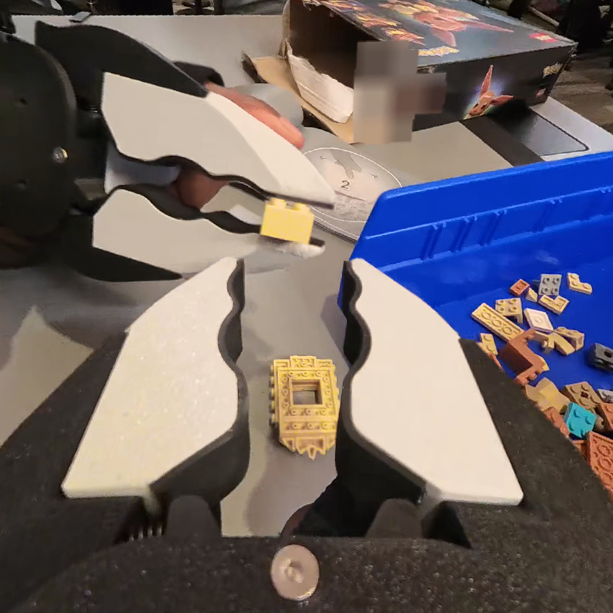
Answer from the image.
Report the depth value at pixel (511, 187).
A: 9.4 inches B: 6.1 inches

A

Under 6.1 inches from the camera, pixel (105, 434)?
A: No B: Yes

B

Can you measure pixel (573, 93) to pixel (68, 0)?
A: 67.6 inches B: 37.9 inches C: 120.9 inches

C

From where this photo was taken, how far away is pixel (572, 184)?
A: 18.2 inches B: 10.3 inches

B

Pixel (573, 93) — depth?
A: 109.8 inches B: 188.9 inches

A

is pixel (68, 0) more distant from the lens than pixel (610, 310)
A: Yes B: No

A

